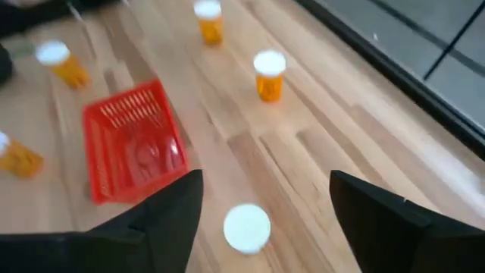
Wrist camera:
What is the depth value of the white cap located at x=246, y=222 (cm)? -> It's 23.8 centimetres away.
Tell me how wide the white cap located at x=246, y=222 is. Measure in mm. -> About 44 millimetres, judging by the image.
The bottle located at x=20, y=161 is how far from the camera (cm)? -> Roughly 33.5 centimetres from the viewpoint.
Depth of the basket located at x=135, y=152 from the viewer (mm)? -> Around 358 millimetres.
